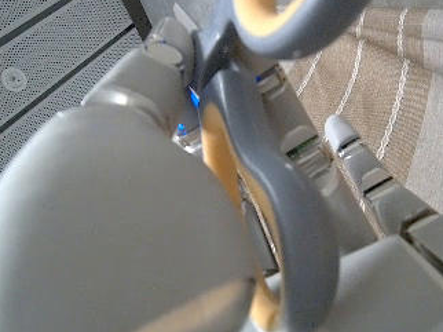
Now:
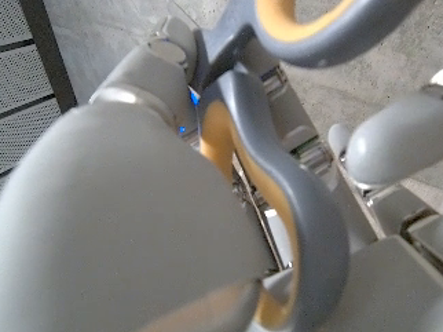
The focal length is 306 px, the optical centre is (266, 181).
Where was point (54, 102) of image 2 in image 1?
[134, 32]
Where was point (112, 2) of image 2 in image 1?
out of view
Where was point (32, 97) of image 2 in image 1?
[118, 29]
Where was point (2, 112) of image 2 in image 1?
[100, 47]
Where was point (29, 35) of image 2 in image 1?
out of view
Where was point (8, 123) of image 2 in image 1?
[107, 56]
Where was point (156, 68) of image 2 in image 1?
moved
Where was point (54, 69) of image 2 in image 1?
out of view
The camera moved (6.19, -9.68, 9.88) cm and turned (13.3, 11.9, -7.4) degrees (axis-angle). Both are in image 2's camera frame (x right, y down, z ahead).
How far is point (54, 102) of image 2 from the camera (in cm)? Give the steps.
Same point in image 1: (134, 32)
Lens distortion: small, but non-square pixels can throw off triangulation
Depth by eye ≈ 127.1 cm
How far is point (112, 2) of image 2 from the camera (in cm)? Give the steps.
Same point in image 1: out of view, so can't triangulate
Depth by eye ≈ 97.4 cm
